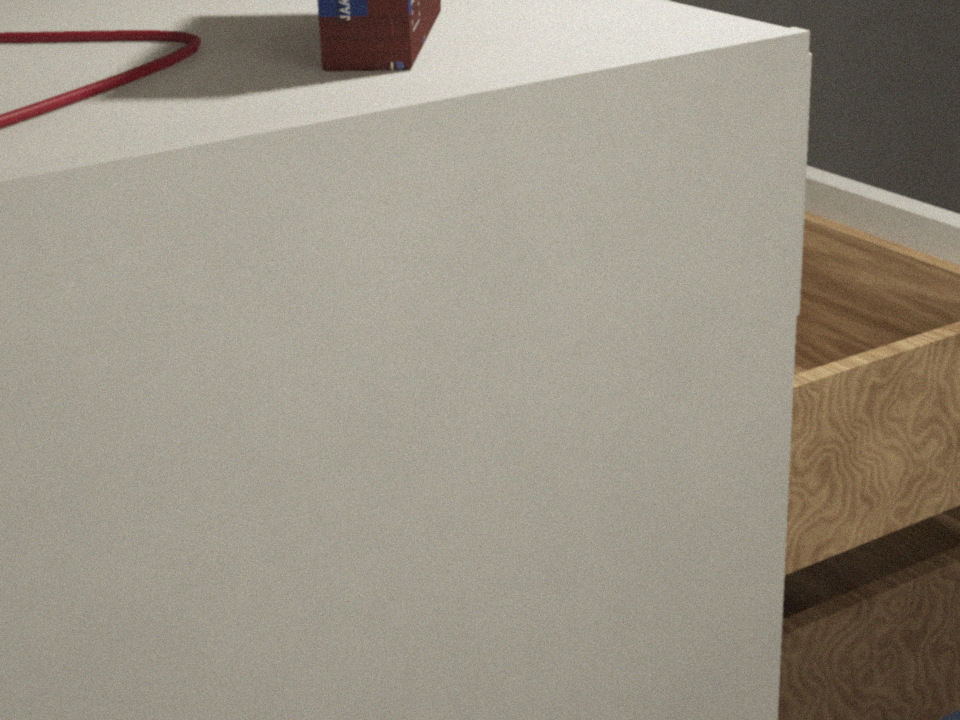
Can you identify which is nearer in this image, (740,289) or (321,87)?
(321,87)

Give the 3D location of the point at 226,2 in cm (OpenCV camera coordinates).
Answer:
(-8.9, -12.6, 56.8)

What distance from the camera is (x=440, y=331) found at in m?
0.45

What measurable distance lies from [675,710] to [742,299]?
0.15 m

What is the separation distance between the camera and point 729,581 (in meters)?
0.55

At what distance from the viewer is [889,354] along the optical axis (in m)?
0.58

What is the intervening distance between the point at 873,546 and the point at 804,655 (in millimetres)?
202

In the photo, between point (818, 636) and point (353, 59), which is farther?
point (818, 636)

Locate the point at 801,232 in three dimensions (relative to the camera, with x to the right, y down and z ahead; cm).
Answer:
(10.6, -4.2, 53.1)

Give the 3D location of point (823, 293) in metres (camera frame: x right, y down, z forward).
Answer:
(0.154, -0.030, 0.723)

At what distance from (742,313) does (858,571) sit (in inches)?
11.85

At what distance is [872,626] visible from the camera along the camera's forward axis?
62.3 centimetres

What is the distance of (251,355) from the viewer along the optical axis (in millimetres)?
420

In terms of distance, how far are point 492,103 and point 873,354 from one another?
0.21 m

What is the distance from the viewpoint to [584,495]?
19.72 inches

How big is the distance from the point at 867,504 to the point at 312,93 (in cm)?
27.7

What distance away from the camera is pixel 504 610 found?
49.8cm

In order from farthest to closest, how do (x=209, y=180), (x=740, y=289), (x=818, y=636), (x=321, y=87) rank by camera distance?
(x=818, y=636)
(x=740, y=289)
(x=321, y=87)
(x=209, y=180)

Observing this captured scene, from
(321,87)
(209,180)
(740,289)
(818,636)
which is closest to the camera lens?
(209,180)

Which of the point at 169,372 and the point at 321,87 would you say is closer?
the point at 169,372

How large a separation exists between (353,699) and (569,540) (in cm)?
8.3

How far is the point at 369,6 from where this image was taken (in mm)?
454

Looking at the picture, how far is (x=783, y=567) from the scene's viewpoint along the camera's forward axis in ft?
1.85
